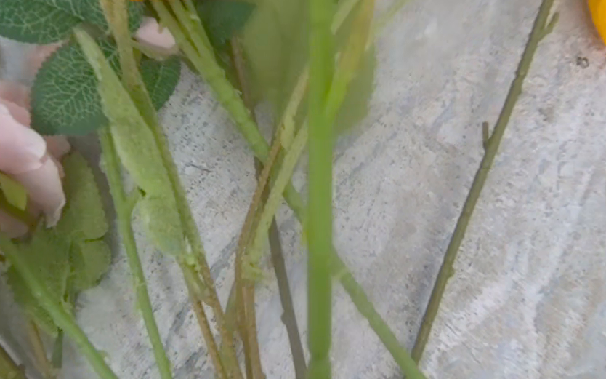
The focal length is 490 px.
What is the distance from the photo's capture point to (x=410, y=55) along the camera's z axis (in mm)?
208

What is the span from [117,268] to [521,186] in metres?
0.169

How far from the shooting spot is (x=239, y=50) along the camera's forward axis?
0.194 m

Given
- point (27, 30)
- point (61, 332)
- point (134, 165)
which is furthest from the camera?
point (61, 332)

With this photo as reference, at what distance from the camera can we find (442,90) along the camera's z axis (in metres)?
0.204

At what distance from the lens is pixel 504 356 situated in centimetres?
18.2

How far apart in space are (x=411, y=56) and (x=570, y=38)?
0.067 meters

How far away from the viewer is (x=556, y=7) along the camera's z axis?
20.4cm

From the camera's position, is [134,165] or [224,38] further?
[224,38]

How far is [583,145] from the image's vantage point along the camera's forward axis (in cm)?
19.2

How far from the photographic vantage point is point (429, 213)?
19.5 centimetres

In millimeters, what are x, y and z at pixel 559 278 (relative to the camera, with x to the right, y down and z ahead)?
(98, 31, 184)

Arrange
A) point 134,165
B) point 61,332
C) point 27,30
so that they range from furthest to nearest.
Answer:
point 61,332
point 27,30
point 134,165

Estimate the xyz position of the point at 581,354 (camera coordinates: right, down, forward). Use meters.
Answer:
(0.103, 0.056, 0.179)

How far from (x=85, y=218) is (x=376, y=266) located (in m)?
0.119

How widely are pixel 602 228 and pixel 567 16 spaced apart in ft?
0.279

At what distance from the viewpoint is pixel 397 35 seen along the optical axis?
21.1cm

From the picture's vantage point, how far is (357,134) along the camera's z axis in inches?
8.08

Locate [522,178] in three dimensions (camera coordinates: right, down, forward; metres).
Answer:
(0.088, -0.004, 0.193)

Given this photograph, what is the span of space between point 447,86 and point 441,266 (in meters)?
0.071

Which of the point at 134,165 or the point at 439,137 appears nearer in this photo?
the point at 134,165

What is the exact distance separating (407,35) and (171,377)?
16.2 cm

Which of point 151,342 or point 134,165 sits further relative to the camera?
point 151,342
